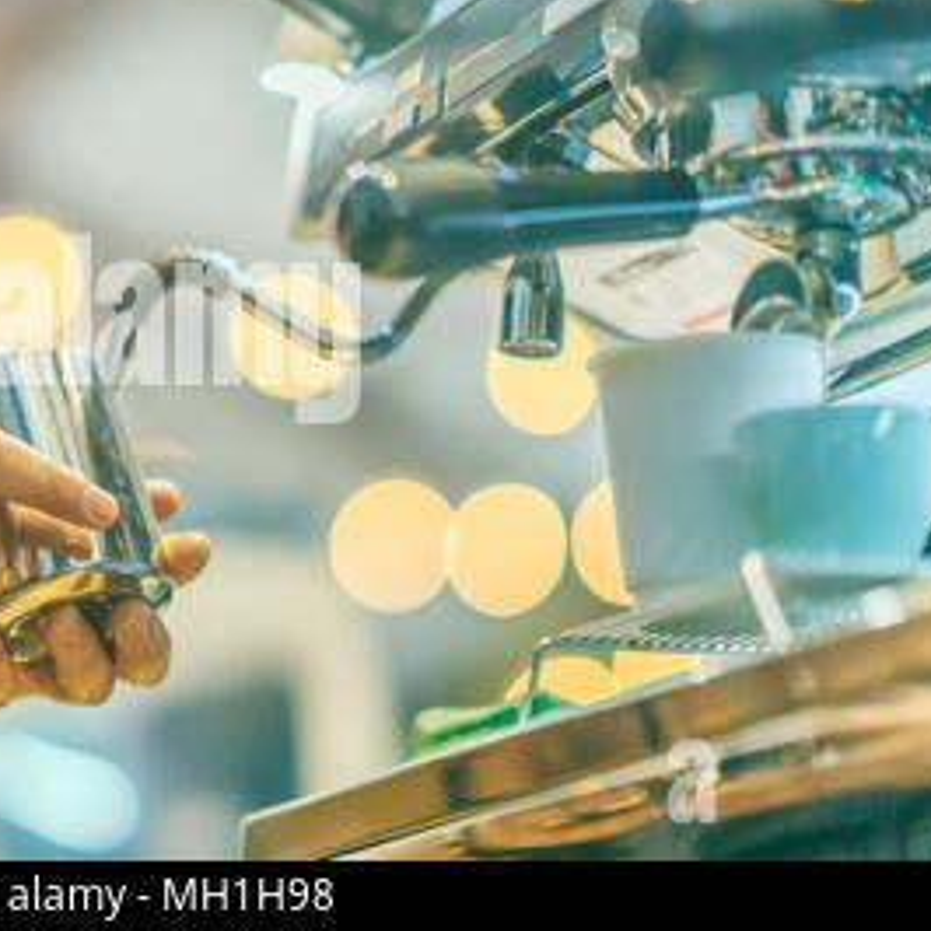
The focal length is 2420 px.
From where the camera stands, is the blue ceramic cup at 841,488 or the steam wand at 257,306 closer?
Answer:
the blue ceramic cup
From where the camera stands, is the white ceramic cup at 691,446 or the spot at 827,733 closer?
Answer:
the spot at 827,733
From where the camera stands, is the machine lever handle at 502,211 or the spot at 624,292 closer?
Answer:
the machine lever handle at 502,211
